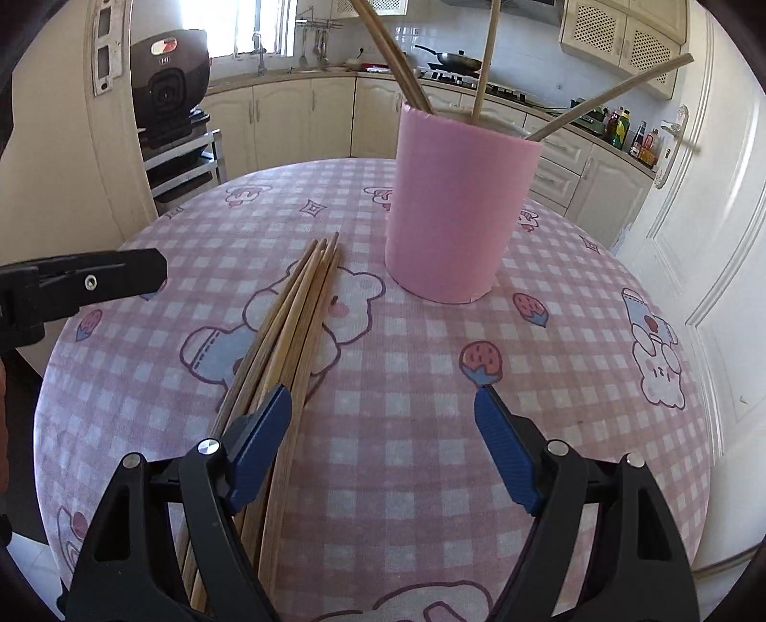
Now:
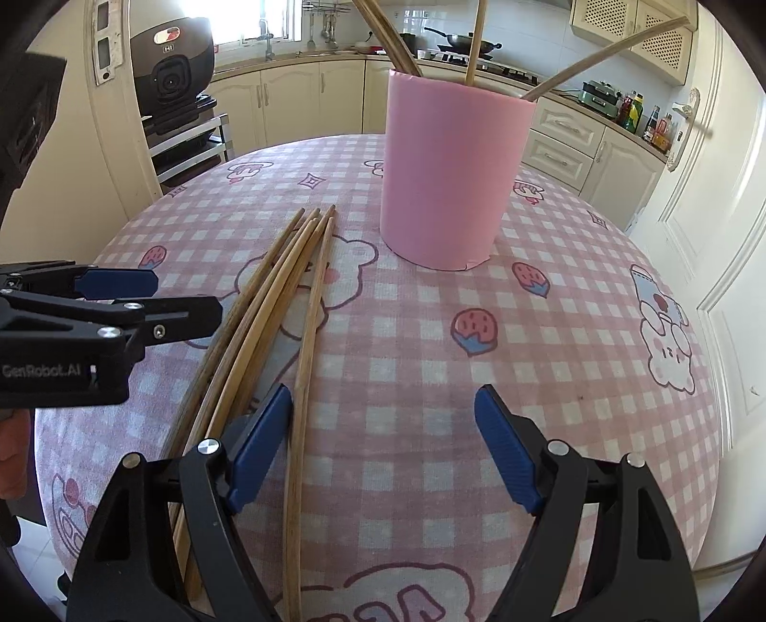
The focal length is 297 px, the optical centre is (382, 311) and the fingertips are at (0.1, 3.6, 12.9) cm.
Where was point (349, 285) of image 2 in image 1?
[359, 320]
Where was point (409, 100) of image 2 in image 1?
[421, 138]
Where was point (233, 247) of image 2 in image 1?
[238, 276]
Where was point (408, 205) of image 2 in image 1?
[417, 240]
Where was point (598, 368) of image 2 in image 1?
[595, 392]
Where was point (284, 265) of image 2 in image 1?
[296, 299]
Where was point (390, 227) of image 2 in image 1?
[399, 262]
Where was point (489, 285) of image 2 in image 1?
[492, 318]
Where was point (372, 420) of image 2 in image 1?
[391, 454]
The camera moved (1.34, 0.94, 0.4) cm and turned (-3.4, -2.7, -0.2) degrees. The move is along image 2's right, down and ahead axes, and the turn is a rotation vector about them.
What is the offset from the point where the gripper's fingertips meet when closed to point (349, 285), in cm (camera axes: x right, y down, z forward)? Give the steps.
In image 1: (359, 320)
Lens distortion: small
Corrected for the turn = (359, 320) rotated by (3.4, 2.7, 0.2) degrees = (373, 302)
Disparity in x = 373 - 349 = 24 px
Pixels from centre = 373 - 382 = -9 px
Depth = (focal length × move right - pixels from centre × move ahead) / disparity = (297 × 1.34 - (-9) × 0.4) / 24 = (397.98 - (-3.6)) / 24 = 401.58 / 24 = 16.7 cm
Right of the camera = (x - centre x) × depth / focal length = (349 - 382) × 16.7 / 297 = -1.9 cm
Down from the camera = (y - centre y) × depth / focal length = (285 - 311) × 16.7 / 297 = -1.5 cm
From the fingertips = (right, down, depth) - fingertips = (-1.9, -1.5, 16.7) - (0.1, 3.6, 12.9) = (-2.0, -5.1, 3.8) cm
Is that point where the fingertips would close? no
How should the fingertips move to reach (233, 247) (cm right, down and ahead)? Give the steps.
In image 1: (238, 276)
Lens distortion: too large to triangulate
Estimated depth ≈ 18.1 cm
Right of the camera ≈ -10.2 cm
Down from the camera ≈ -4.4 cm
From the fingertips = (right, down, depth) - fingertips = (-10.2, -4.4, 18.1) - (0.1, 3.6, 12.9) = (-10.3, -8.0, 5.2) cm
Is that point where the fingertips would close? no
